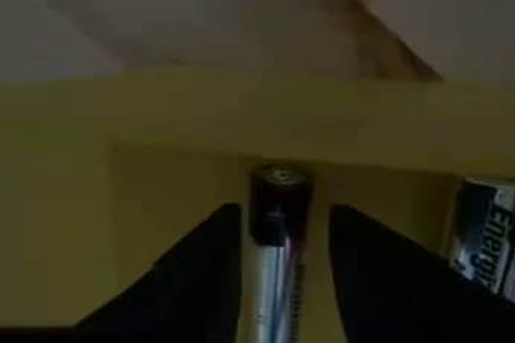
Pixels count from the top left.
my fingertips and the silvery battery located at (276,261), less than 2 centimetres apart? Yes
